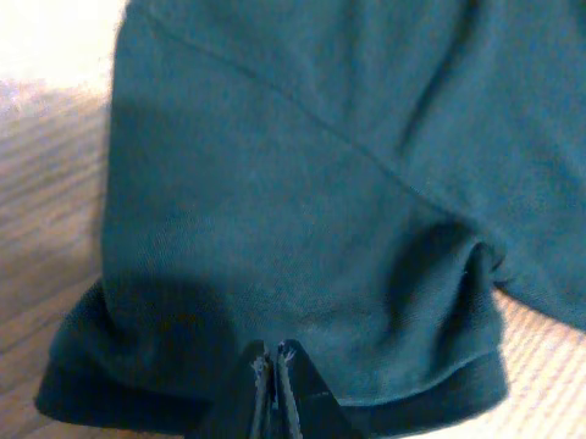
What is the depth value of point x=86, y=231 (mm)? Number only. 141
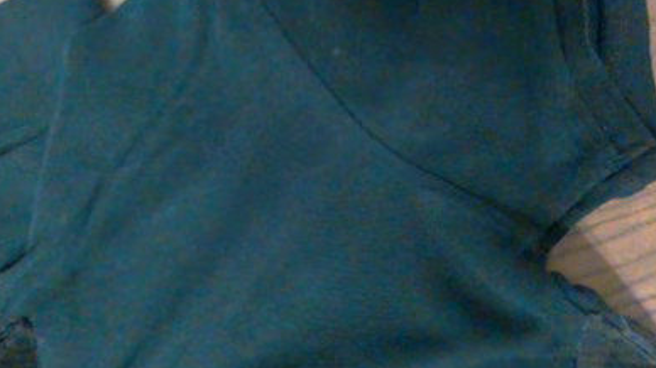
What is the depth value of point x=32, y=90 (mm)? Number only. 252
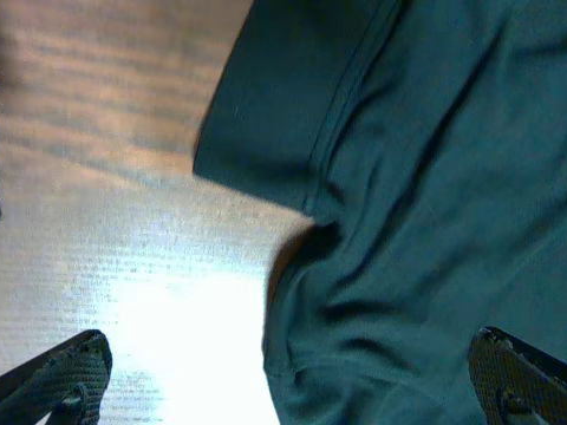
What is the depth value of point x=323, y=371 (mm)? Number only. 239
